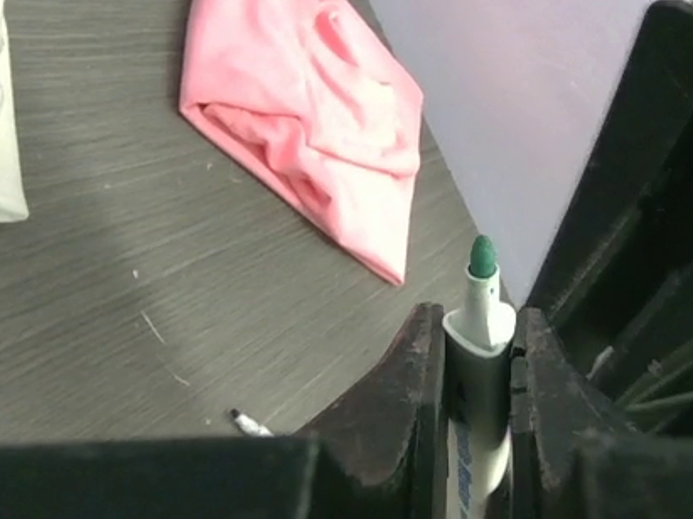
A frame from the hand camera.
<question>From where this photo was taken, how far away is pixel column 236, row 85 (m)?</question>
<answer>Somewhere near 0.414 m.</answer>
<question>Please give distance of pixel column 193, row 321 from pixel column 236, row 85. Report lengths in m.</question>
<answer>Best guess: 0.137 m.</answer>
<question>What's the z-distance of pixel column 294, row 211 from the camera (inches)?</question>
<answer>17.7 in.</answer>
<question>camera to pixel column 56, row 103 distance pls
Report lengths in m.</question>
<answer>That's 0.342 m.</answer>
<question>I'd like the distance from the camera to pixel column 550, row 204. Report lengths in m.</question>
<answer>It's about 0.642 m away.</answer>
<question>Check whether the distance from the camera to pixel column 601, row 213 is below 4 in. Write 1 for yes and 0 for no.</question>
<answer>0</answer>
